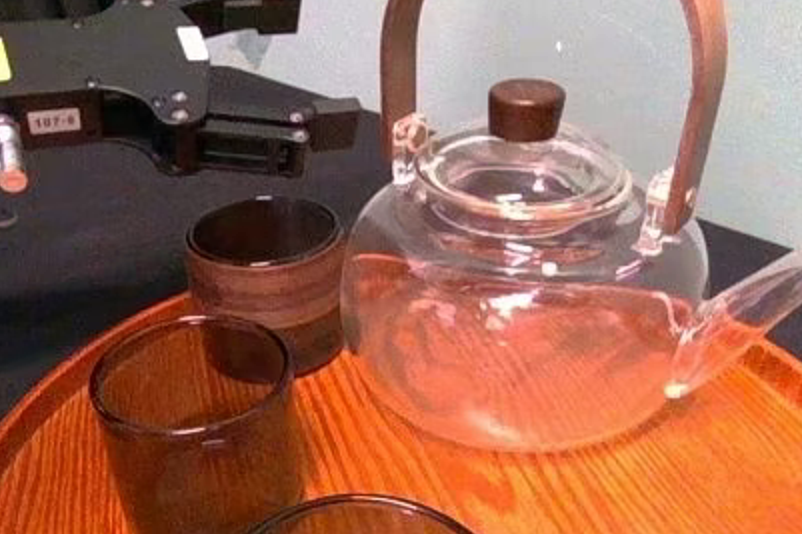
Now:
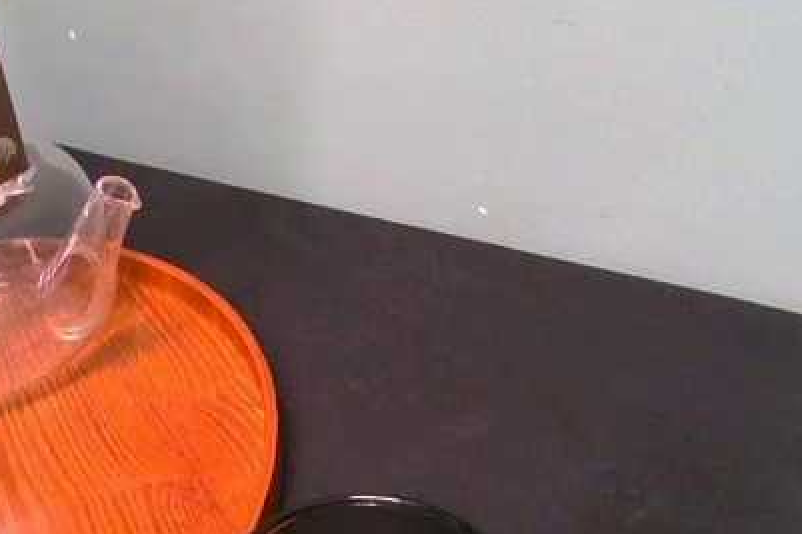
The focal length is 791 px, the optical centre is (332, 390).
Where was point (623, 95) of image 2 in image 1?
out of view
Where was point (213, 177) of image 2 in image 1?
hidden
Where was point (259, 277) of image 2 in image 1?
[801, 342]
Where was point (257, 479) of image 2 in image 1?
out of view
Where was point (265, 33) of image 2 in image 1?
out of view
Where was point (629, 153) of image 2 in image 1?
out of view
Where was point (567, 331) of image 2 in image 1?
out of view
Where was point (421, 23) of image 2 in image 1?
out of view
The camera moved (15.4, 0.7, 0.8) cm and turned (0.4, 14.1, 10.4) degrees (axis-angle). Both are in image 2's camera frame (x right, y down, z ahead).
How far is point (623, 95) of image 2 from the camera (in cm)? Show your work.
Same point in image 1: out of view, so can't triangulate
Estimated depth ≈ 33.9 cm
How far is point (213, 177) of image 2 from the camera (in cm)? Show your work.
Same point in image 1: hidden, so can't triangulate
Estimated depth ≈ 50.8 cm
